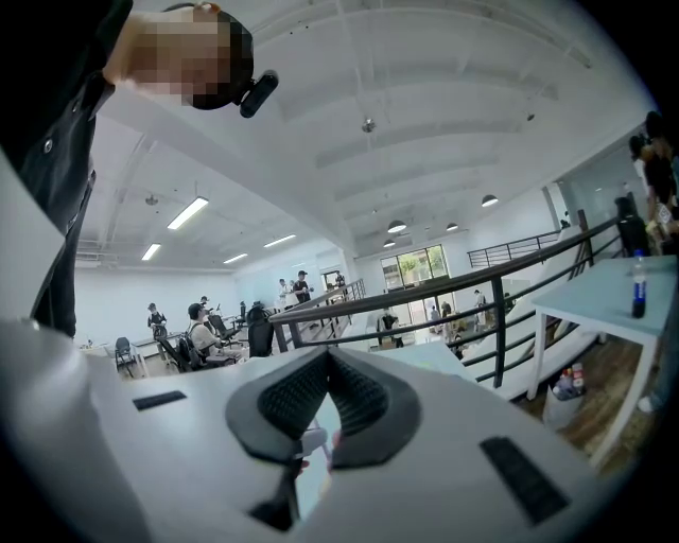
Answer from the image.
Looking through the camera, the surface at 185,291 is about 4.5 m away.
The scene depth at the surface at 329,266 is 5.8 m.
Of the surface at 470,246 and the surface at 448,161, the one with the larger depth is the surface at 470,246.
By my estimate, the surface at 325,256 is 5.9 m from the camera.
The camera's distance to the surface at 413,273 comes out to 6.3 m.
In camera coordinates, the surface at 277,232 has a depth of 5.9 m.
As the crow flies, the surface at 448,161 to the surface at 185,291 is 9.4 m.
